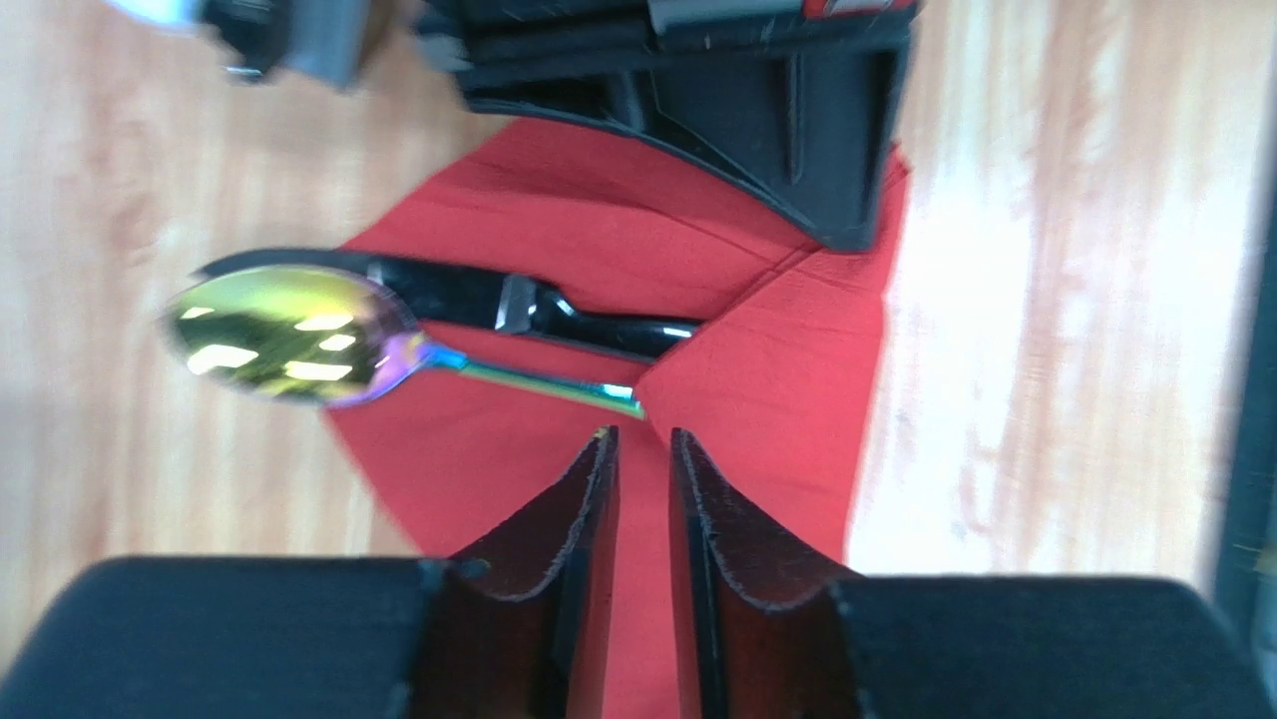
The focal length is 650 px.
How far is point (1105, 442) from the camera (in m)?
0.207
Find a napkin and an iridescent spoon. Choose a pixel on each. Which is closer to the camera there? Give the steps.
Napkin: at (565, 206), depth ≈ 20.6 cm
Iridescent spoon: at (294, 331), depth ≈ 18.1 cm
Depths: 18.1 < 20.6
Answer: iridescent spoon
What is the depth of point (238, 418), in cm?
21.3
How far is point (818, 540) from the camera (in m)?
0.208
